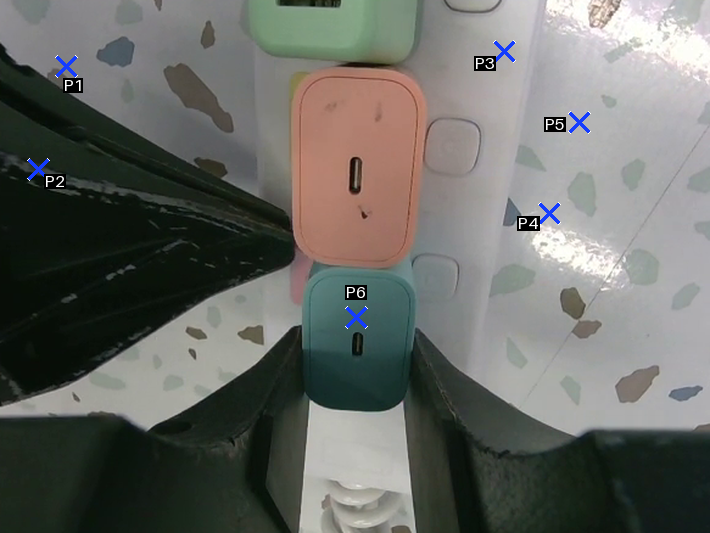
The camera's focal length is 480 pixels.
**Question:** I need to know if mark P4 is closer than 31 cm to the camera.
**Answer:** yes

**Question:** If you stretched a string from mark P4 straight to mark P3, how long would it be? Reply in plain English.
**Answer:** I'd say 6.6 cm.

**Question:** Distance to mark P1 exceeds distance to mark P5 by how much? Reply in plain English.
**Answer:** Approximately 2.7 cm.

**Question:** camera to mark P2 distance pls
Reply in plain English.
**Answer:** Looks like 8.6 cm.

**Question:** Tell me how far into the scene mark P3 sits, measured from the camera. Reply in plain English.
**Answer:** I'd say 12.3 cm.

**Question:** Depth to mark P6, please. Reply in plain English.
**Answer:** The camera is 11.5 cm from mark P6.

